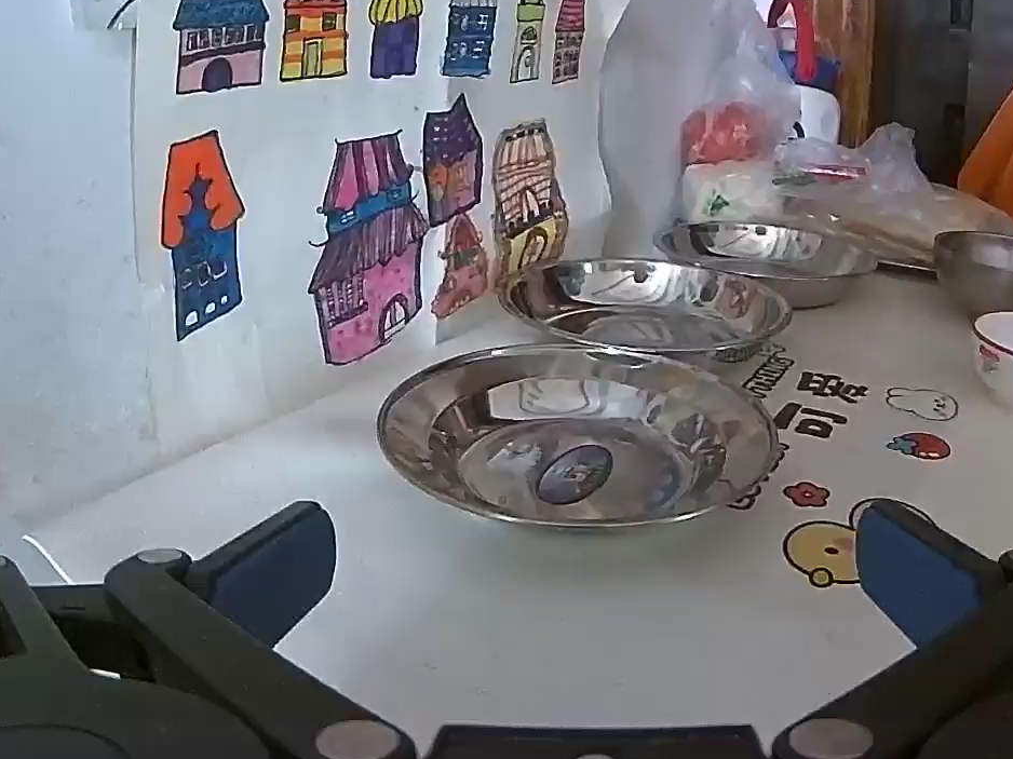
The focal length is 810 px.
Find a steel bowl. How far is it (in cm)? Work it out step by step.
Position in the image: (535, 435)
Opposite edges: (378, 421), (777, 454)
Span in pixels = √((777 - 378)² + (454 - 421)²) = 400 px
Real span ≈ 15.9 cm
Distance = focal length × real span / span in pixels = 810 × 15.9 / 400 = 32.2 cm
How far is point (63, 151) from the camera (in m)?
0.239
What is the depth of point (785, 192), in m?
0.665
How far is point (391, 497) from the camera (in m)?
0.303
